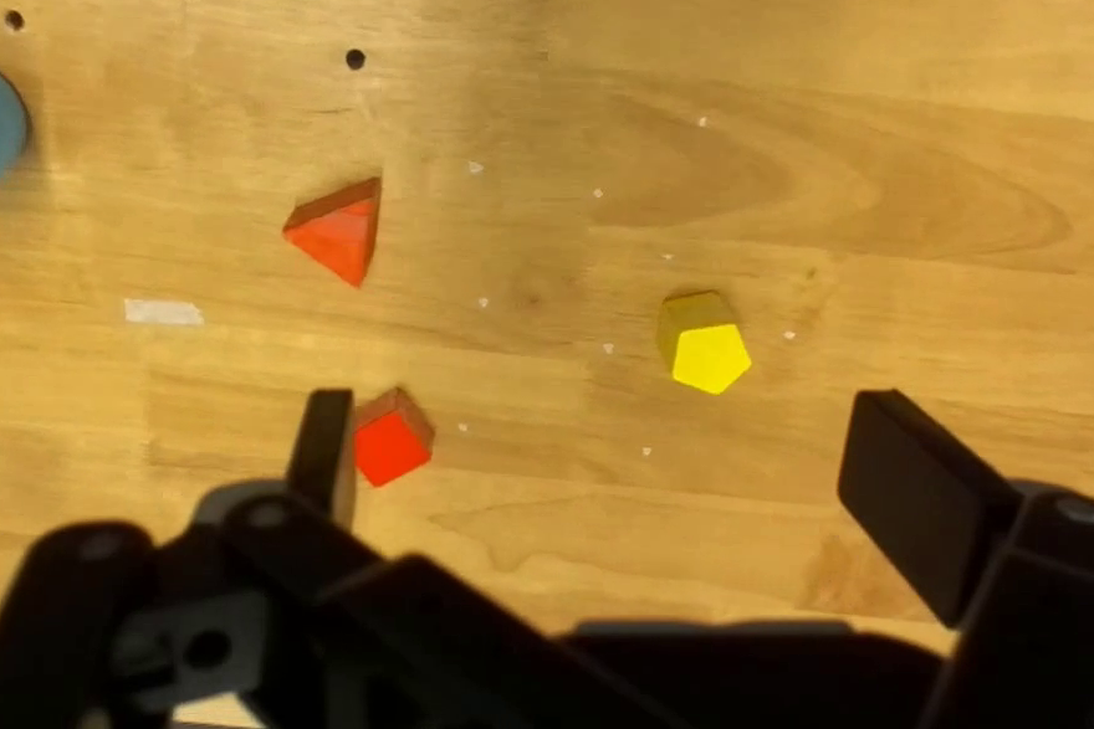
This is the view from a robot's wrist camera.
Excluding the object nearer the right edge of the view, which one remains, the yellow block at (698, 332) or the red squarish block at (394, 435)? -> the red squarish block
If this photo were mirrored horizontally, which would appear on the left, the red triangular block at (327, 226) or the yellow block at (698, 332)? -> the yellow block
